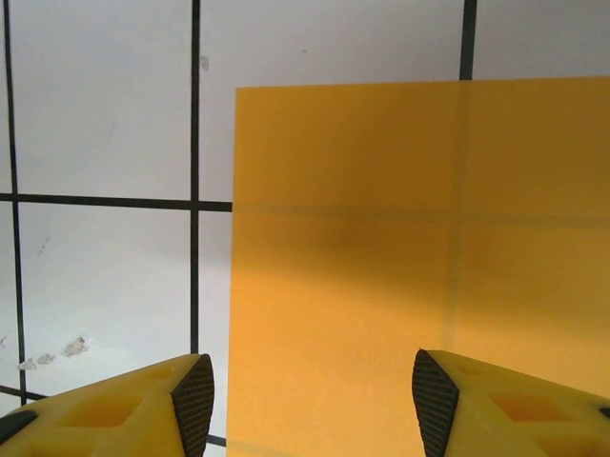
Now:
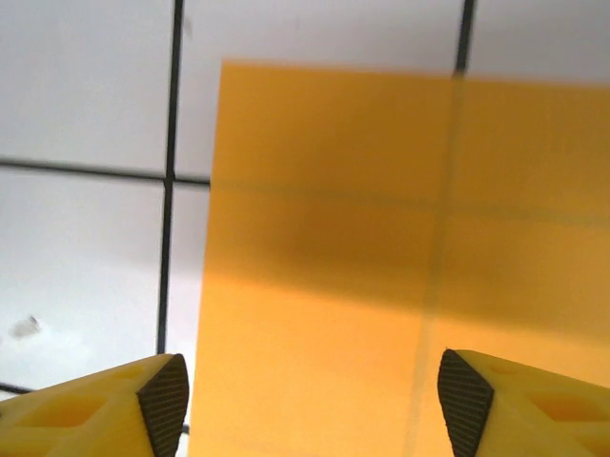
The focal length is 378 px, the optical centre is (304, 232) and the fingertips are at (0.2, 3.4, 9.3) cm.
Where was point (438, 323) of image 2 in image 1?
[459, 329]
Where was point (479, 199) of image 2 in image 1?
[492, 207]
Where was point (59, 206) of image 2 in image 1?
[99, 233]
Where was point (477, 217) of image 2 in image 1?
[491, 224]
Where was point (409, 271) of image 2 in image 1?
[427, 279]
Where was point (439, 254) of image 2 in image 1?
[456, 262]
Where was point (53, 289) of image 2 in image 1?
[97, 310]
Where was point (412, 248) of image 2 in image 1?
[428, 256]
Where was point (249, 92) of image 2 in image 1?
[263, 118]
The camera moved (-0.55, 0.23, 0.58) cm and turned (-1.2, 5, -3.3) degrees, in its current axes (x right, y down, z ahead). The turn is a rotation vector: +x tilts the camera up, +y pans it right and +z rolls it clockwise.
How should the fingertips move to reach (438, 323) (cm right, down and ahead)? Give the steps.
Same point in image 1: (459, 329)
Lens distortion: small
Without the rotation = (459, 329) rotated by (1.2, -5, 3.3) degrees = (416, 325)
Disparity in x = 416 - 438 = -22 px
Pixels from centre = 416 - 304 = 112 px
Depth = (focal length * move right - pixels from centre * move ahead) / disparity = (378 * (-0.55) - 112 * 0.58) / (-22) = (-207.9 - 64.96) / (-22) = -272.86 / (-22) = 12.4 cm
Right of the camera = (x - centre x) * depth / focal length = (438 - 304) * 12.4 / 378 = 4.4 cm
Down from the camera = (y - centre y) * depth / focal length = (323 - 232) * 12.4 / 378 = 3.0 cm
Offset = (right, down, depth) - fingertips = (4.4, 3.0, 12.4) - (0.2, 3.4, 9.3) = (4.2, -0.4, 3.1) cm
Is that point where the fingertips would close? no
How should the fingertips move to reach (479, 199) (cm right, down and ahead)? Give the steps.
Same point in image 1: (492, 207)
Lens distortion: small
Without the rotation = (492, 207) rotated by (1.2, -5, 3.3) degrees = (454, 210)
Disparity in x = 454 - 479 = -25 px
Pixels from centre = 454 - 304 = 150 px
Depth = (focal length * move right - pixels from centre * move ahead) / disparity = (378 * (-0.55) - 150 * 0.58) / (-25) = (-207.9 - 87) / (-25) = -294.9 / (-25) = 11.8 cm
Right of the camera = (x - centre x) * depth / focal length = (479 - 304) * 11.8 / 378 = 5.5 cm
Down from the camera = (y - centre y) * depth / focal length = (199 - 232) * 11.8 / 378 = -1.0 cm
Offset = (right, down, depth) - fingertips = (5.5, -1.0, 11.8) - (0.2, 3.4, 9.3) = (5.3, -4.4, 2.5) cm
Is that point where the fingertips would close? no
